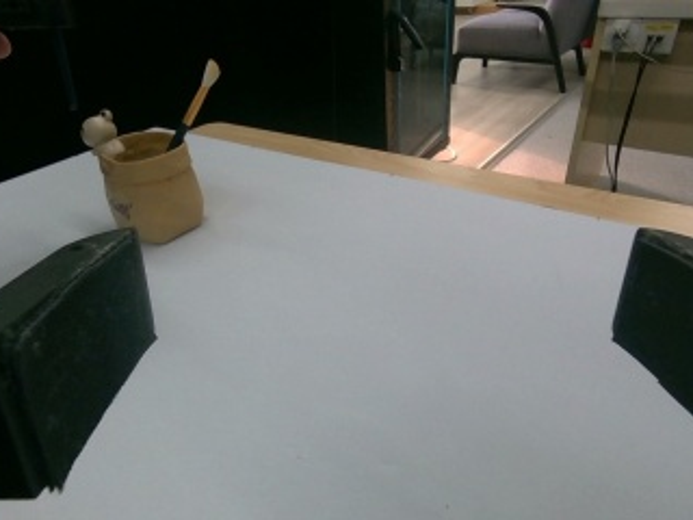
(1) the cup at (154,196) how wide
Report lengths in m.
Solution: About 0.072 metres across.
